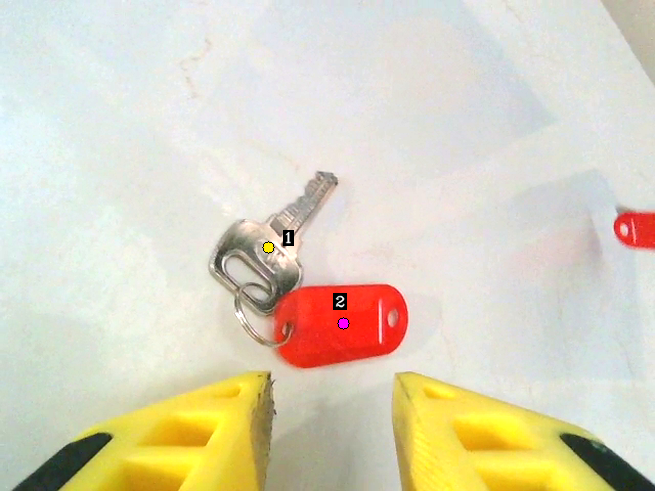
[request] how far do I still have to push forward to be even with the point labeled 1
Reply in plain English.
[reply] 2.9cm from the fingertips.
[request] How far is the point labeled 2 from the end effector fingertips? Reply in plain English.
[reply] Estimated at 2.2cm.
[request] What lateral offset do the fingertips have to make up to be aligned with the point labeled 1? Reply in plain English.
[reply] For the point labeled 1: 1.7cm left.
